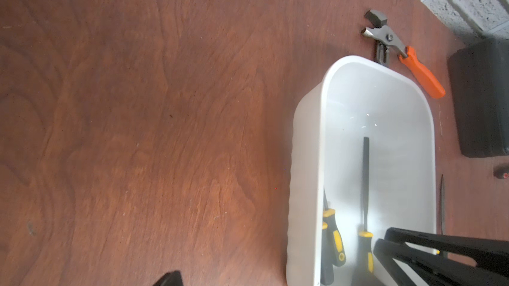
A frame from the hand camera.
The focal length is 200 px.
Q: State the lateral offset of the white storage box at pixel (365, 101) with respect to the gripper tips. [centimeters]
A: Right 12.1 cm.
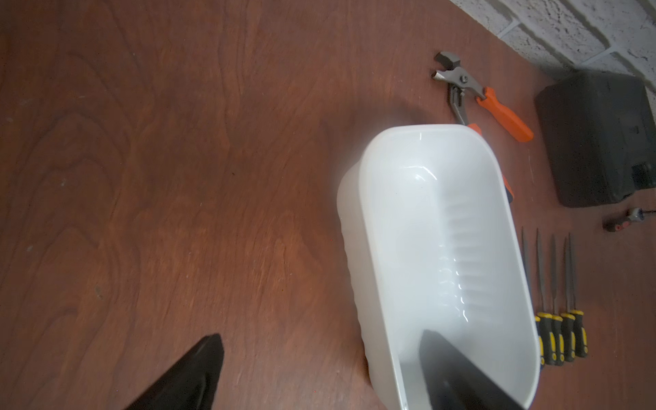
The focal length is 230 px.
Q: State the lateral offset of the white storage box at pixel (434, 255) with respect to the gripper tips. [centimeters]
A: Right 12.7 cm.
